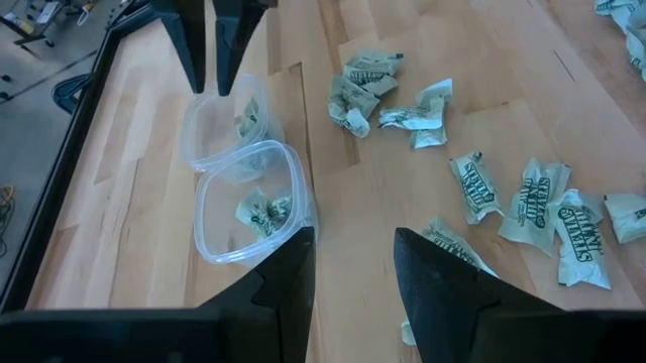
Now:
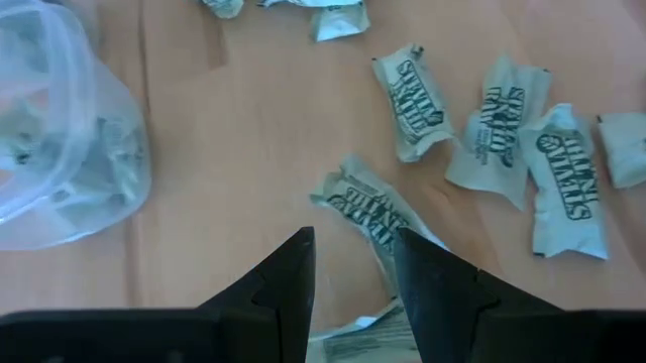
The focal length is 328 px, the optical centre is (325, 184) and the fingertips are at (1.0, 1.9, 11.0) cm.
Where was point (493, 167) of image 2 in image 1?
[528, 228]
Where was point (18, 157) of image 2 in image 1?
[252, 217]
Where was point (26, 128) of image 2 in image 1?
[257, 201]
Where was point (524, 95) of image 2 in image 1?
[549, 182]
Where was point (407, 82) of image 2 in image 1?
[471, 175]
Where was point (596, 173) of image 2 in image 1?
[598, 233]
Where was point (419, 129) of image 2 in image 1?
[479, 204]
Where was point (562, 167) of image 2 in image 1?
[574, 228]
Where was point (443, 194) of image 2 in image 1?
[497, 244]
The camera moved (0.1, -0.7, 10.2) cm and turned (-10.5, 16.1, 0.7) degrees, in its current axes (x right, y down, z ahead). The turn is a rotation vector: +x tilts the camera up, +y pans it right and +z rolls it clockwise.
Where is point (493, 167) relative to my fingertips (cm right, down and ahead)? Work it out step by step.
Same point in image 1: (528, 228)
Lens distortion: small
With the camera's turn undone = (528, 228) rotated by (10.5, -16.1, -0.7) degrees = (416, 164)
Parallax in x = 416 - 493 = -77 px
Pixels from centre = 416 - 325 = 91 px
Depth = (focal length * move right - pixels from centre * move ahead) / parallax = (328 * 0.1 - 91 * 10.2) / (-77) = (32.8 - 928.2) / (-77) = -895.4 / (-77) = 11.6 cm
Right of the camera = (x - centre x) * depth / focal length = (493 - 325) * 11.6 / 328 = 5.9 cm
Down from the camera = (y - centre y) * depth / focal length = (167 - 184) * 11.6 / 328 = -0.6 cm
Offset = (right, down, depth) - fingertips = (5.9, -0.6, 11.6) - (1.0, 1.9, 11.0) = (4.9, -2.5, 0.6) cm
Would the fingertips close on that exact spot? no
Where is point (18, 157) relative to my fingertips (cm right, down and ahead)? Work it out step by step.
Same point in image 1: (252, 217)
Lens distortion: small
With the camera's turn undone = (252, 217) rotated by (10.5, -16.1, -0.7) degrees = (146, 158)
Parallax in x = 146 - 18 = 128 px
Pixels from centre = 146 - 325 = -179 px
Depth = (focal length * move right - pixels from centre * move ahead) / parallax = (328 * 0.1 - (-179) * 10.2) / 128 = (32.8 - (-1825.8)) / 128 = 1858.6 / 128 = 14.5 cm
Right of the camera ~ -13.8 cm
Down from the camera ~ -1.2 cm
Offset = (right, down, depth) - fingertips = (-13.8, -1.2, 14.5) - (1.0, 1.9, 11.0) = (-14.8, -3.1, 3.5) cm
Would the fingertips close on that exact spot? no
